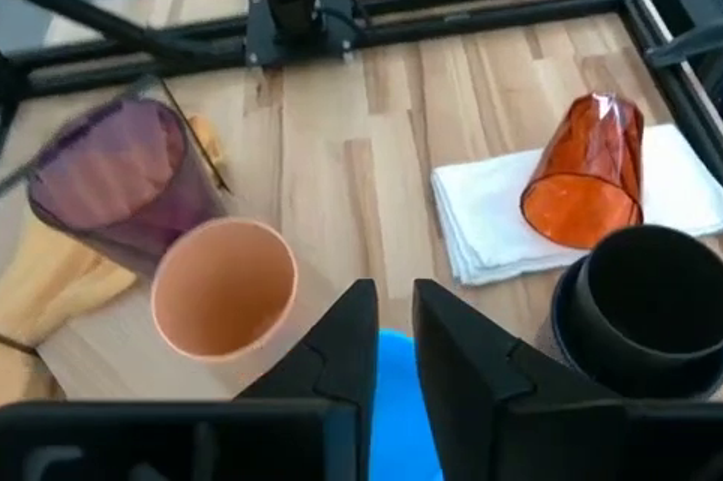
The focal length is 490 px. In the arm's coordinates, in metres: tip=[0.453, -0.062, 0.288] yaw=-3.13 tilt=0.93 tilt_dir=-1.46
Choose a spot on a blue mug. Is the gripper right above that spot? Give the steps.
Blue mug: pixel (402, 390)
Spot straight below the gripper: (425, 455)
Offset right in the image ≈ -0.012 m
Offset up in the image ≈ 0.035 m
Image right, in the arm's axes = (cos(yaw), sin(yaw)) = (cos(-3.13), sin(-3.13)) = (-1.000, -0.012)
Image up, in the arm's axes = (-sin(yaw), cos(yaw)) = (0.012, -1.000)
Move = offset right × image right + offset up × image up = -0.012 × (-1.000, -0.012) + 0.035 × (0.012, -1.000) = (0.012, -0.035) m
New position = tip + move = (0.453, -0.062) + (0.012, -0.035) = (0.465, -0.097) m
Distance to move = √(0.012² + (-0.035)²) = 0.037 m
Lined up (within 0.02 m)? 0.037 ≥ 0.02, so no
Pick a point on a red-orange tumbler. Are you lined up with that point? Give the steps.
Red-orange tumbler: pixel (591, 167)
Spot straight below the gripper: (425, 455)
Offset right in the image ≈ 0.137 m
Offset up in the image ≈ 0.180 m
Image right, in the arm's axes = (cos(yaw), sin(yaw)) = (cos(-3.13), sin(-3.13)) = (-1.000, -0.012)
Image up, in the arm's axes = (-sin(yaw), cos(yaw)) = (0.012, -1.000)
Move = offset right × image right + offset up × image up = 0.137 × (-1.000, -0.012) + 0.180 × (0.012, -1.000) = (-0.135, -0.182) m
New position = tip + move = (0.453, -0.062) + (-0.135, -0.182) = (0.318, -0.244) m
Distance to move = √((-0.135)² + (-0.182)²) = 0.227 m
Lined up (within 0.02 m)? 0.227 ≥ 0.02, so no
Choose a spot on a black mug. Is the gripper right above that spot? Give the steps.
Black mug: pixel (651, 301)
Spot straight below the gripper: (425, 455)
Offset right in the image ≈ 0.150 m
Offset up in the image ≈ 0.077 m
Image right, in the arm's axes = (cos(yaw), sin(yaw)) = (cos(-3.13), sin(-3.13)) = (-1.000, -0.012)
Image up, in the arm's axes = (-sin(yaw), cos(yaw)) = (0.012, -1.000)
Move = offset right × image right + offset up × image up = 0.150 × (-1.000, -0.012) + 0.077 × (0.012, -1.000) = (-0.149, -0.079) m
New position = tip + move = (0.453, -0.062) + (-0.149, -0.079) = (0.304, -0.141) m
Distance to move = √((-0.149)² + (-0.079)²) = 0.169 m
Lined up (within 0.02 m)? 0.169 ≥ 0.02, so no
